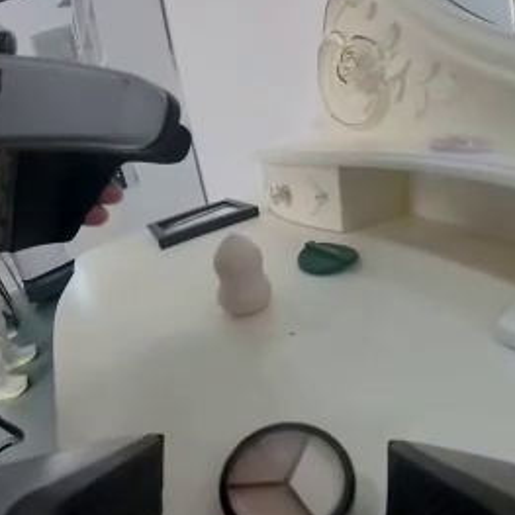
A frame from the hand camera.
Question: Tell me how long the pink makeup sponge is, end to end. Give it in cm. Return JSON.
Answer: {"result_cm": 6.0}

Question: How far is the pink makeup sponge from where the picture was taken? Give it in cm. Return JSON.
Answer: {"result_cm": 20.1}

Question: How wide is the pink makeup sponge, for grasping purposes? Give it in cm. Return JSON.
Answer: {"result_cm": 3.5}

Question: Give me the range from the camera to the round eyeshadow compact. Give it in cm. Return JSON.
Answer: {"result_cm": 9.7}

